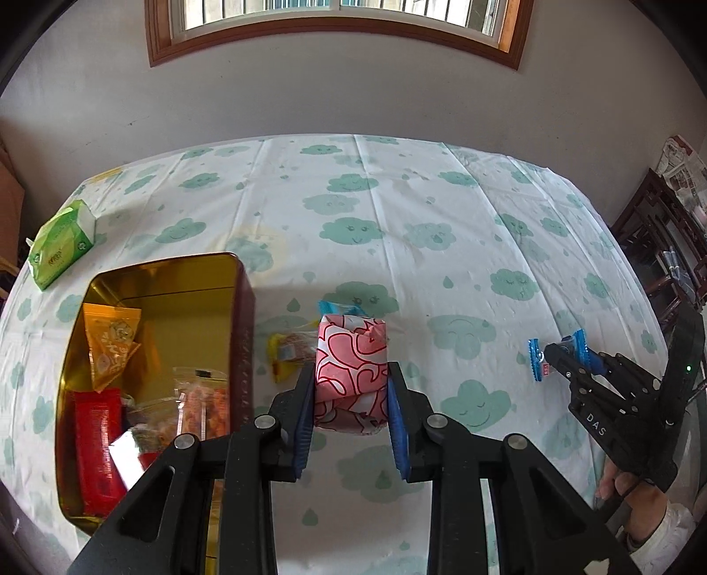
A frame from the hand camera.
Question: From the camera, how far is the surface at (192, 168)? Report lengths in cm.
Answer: Its depth is about 37.1 centimeters.

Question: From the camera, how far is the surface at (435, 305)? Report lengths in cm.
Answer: Its depth is about 24.6 centimeters.

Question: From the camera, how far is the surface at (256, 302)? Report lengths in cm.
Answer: Its depth is about 23.6 centimeters.

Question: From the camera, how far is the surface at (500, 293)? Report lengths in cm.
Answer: Its depth is about 26.0 centimeters.

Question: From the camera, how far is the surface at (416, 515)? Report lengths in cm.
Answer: Its depth is about 14.6 centimeters.

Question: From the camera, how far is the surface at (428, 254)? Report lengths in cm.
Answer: Its depth is about 28.3 centimeters.

